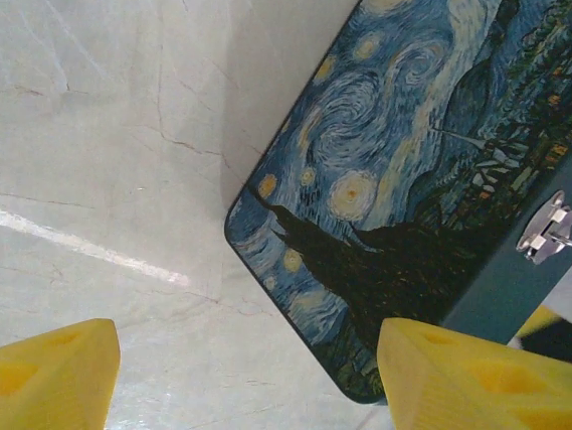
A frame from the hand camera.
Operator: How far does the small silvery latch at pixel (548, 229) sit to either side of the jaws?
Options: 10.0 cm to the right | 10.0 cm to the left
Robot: 10.0 cm to the right
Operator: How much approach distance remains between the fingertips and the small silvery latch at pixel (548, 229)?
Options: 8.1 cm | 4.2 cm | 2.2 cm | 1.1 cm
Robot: 4.2 cm
